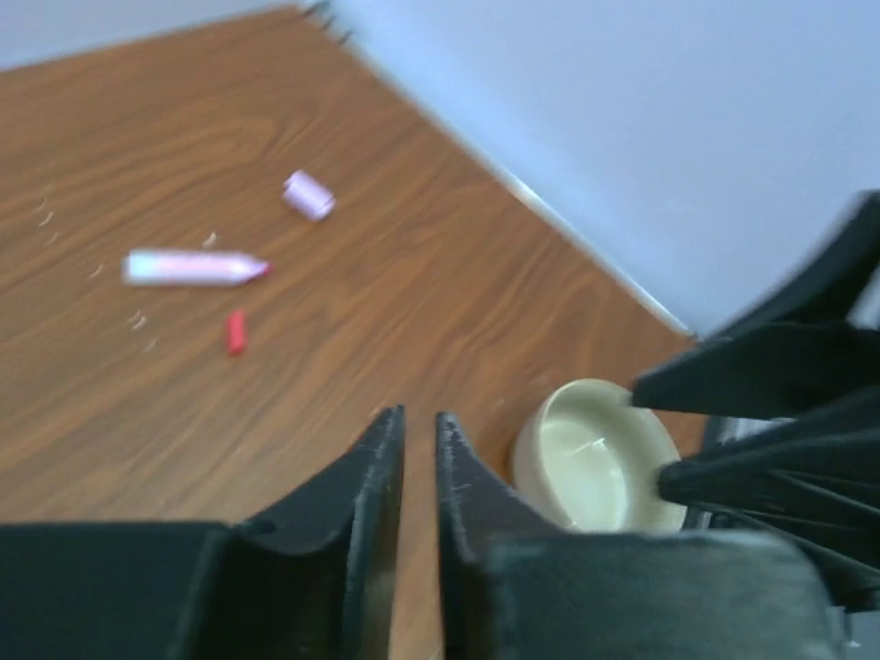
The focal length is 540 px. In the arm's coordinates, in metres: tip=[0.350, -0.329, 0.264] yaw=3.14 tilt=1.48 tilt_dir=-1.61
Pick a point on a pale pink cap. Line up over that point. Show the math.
Pale pink cap: at (304, 193)
Spot straight below the gripper: (275, 589)
Gap right in the image ≈ -0.037 m, after correcting for the viewing angle (in raw pixels, the point is right of the landing spot)
Gap up in the image ≈ 0.326 m
Image right, in the arm's axes = (cos(yaw), sin(yaw)) = (cos(3.14), sin(3.14)) = (-1.000, 0.002)
Image up, in the arm's axes = (-sin(yaw), cos(yaw)) = (-0.002, -1.000)
Move = gap right × image right + gap up × image up = -0.037 × (-1.000, 0.002) + 0.326 × (-0.002, -1.000) = (0.036, -0.326) m
New position = tip + move = (0.350, -0.329) + (0.036, -0.326) = (0.386, -0.655) m
Distance to move = √(0.036² + (-0.326)²) = 0.328 m
Lined up to begin with (within 0.02 m)? 0.328 ≥ 0.02, so no
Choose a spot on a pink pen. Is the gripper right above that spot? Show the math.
Pink pen: at (145, 267)
Spot straight below the gripper: (275, 589)
Gap right in the image ≈ -0.134 m
Gap up in the image ≈ 0.204 m
Image right, in the arm's axes = (cos(yaw), sin(yaw)) = (cos(3.14), sin(3.14)) = (-1.000, 0.002)
Image up, in the arm's axes = (-sin(yaw), cos(yaw)) = (-0.002, -1.000)
Move = gap right × image right + gap up × image up = -0.134 × (-1.000, 0.002) + 0.204 × (-0.002, -1.000) = (0.134, -0.204) m
New position = tip + move = (0.350, -0.329) + (0.134, -0.204) = (0.484, -0.533) m
Distance to move = √(0.134² + (-0.204)²) = 0.244 m
Lined up (within 0.02 m)? 0.244 ≥ 0.02, so no
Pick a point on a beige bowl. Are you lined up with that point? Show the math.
Beige bowl: at (591, 453)
Spot straight below the gripper: (275, 589)
Gap right in the image ≈ 0.259 m
Gap up in the image ≈ 0.132 m
Image right, in the arm's axes = (cos(yaw), sin(yaw)) = (cos(3.14), sin(3.14)) = (-1.000, 0.002)
Image up, in the arm's axes = (-sin(yaw), cos(yaw)) = (-0.002, -1.000)
Move = gap right × image right + gap up × image up = 0.259 × (-1.000, 0.002) + 0.132 × (-0.002, -1.000) = (-0.259, -0.131) m
New position = tip + move = (0.350, -0.329) + (-0.259, -0.131) = (0.091, -0.460) m
Distance to move = √((-0.259)² + (-0.131)²) = 0.290 m
Lined up (within 0.02 m)? 0.290 ≥ 0.02, so no
